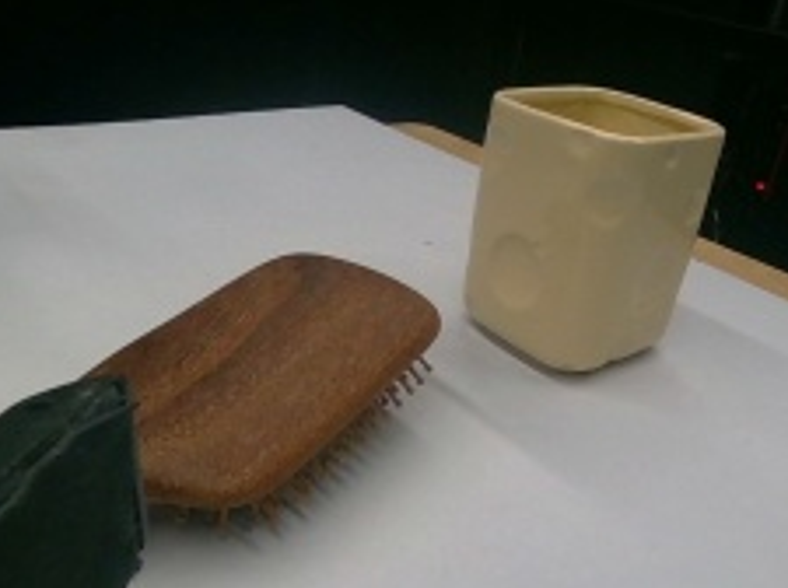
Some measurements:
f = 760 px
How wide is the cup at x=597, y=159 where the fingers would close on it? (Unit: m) 0.096 m
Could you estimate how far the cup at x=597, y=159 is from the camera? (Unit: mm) 288 mm
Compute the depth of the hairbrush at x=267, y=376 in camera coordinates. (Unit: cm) 23.5 cm
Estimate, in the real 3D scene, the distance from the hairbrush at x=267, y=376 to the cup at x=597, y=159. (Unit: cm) 14.8 cm
